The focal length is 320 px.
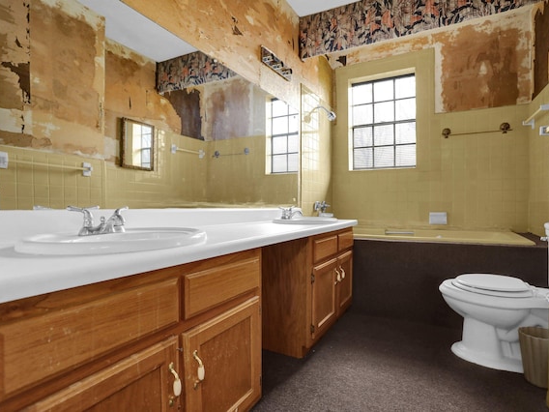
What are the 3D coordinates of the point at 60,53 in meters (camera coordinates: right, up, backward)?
(-0.72, 0.52, -1.11)

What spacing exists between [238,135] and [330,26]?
1.60m

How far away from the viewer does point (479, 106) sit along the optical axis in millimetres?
3032

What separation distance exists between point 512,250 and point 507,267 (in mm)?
121

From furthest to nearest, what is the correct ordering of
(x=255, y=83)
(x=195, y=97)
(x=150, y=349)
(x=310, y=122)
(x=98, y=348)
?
1. (x=310, y=122)
2. (x=255, y=83)
3. (x=195, y=97)
4. (x=150, y=349)
5. (x=98, y=348)

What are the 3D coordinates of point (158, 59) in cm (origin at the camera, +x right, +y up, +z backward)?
(-53, 68, -151)

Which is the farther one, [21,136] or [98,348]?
[21,136]

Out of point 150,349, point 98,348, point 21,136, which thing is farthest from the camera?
point 21,136

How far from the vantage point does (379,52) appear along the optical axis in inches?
135

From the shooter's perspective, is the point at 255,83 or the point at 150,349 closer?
the point at 150,349

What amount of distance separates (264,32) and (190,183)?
1.46 metres

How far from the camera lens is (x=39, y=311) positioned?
599 millimetres

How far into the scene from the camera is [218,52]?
1963mm

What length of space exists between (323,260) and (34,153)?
1.49 metres

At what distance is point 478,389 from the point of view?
1.50 metres

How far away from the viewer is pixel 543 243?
7.05 ft

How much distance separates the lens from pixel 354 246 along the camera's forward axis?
2.57m

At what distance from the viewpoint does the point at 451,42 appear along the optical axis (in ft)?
10.2

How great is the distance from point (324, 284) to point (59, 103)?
1.59m

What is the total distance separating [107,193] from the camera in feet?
4.23

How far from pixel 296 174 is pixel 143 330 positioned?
7.18 feet

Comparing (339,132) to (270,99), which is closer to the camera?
(270,99)

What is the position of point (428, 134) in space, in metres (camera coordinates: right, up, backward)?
(1.57, 0.72, -3.24)
